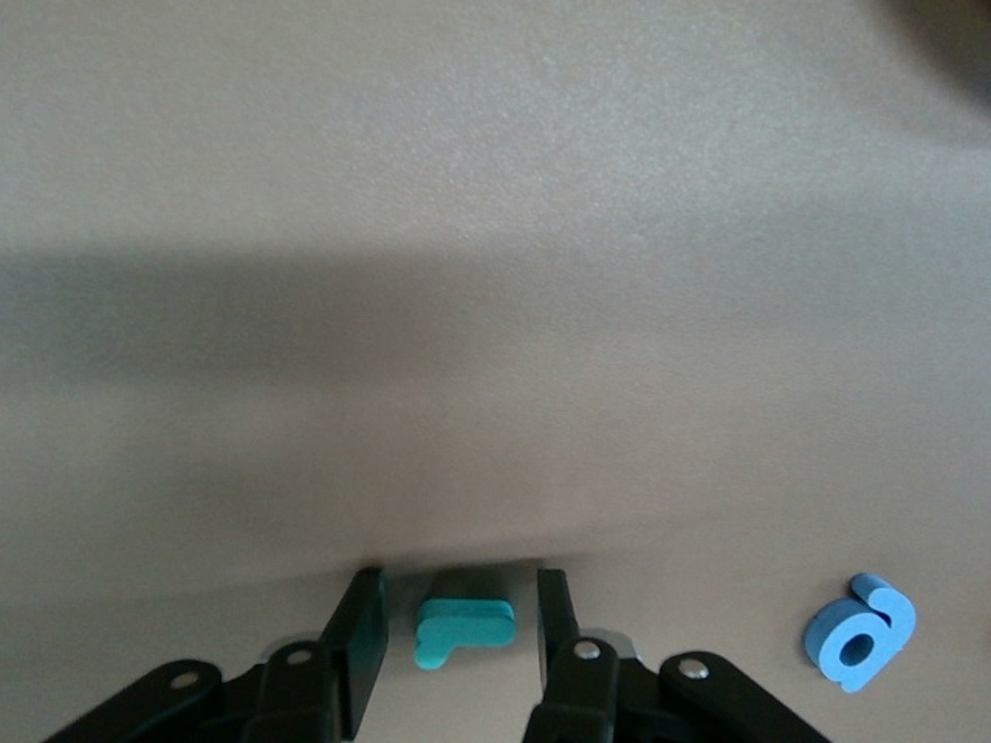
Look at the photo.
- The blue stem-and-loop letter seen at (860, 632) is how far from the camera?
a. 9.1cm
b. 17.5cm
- b
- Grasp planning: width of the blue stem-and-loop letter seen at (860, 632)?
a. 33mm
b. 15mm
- a
